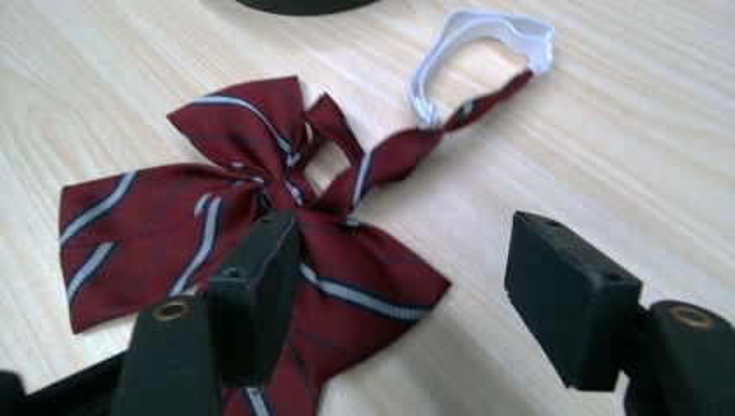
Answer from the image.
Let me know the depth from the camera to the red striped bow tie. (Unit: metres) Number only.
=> 0.152
